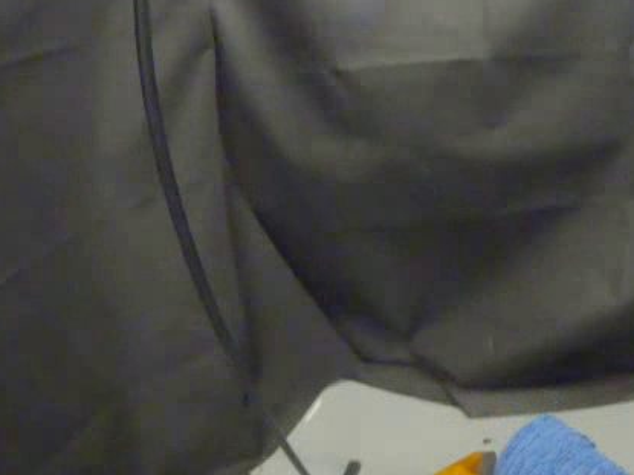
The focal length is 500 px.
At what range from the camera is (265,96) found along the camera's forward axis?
1.069 m

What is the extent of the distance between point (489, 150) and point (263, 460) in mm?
1034

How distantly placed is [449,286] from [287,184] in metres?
0.444

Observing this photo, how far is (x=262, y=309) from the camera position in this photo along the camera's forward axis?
1185 mm

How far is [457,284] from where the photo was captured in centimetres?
102.2

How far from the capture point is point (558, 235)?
0.876 meters

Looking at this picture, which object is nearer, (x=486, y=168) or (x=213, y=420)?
(x=486, y=168)

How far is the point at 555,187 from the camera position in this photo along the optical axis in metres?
0.845

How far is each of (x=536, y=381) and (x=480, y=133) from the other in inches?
26.37

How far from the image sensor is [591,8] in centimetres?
69.6

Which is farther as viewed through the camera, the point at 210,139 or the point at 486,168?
the point at 210,139

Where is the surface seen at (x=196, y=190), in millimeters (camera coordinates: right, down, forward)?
(-294, -118, 1140)

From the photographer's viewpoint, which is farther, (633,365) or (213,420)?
(213,420)

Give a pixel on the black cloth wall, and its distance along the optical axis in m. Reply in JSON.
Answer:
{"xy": [524, 150], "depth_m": 0.847}

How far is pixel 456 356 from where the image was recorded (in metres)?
1.090

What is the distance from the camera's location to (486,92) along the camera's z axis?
0.845m

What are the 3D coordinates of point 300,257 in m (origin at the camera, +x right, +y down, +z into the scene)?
(-0.043, 0.054, 1.183)

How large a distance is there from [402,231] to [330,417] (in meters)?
0.579
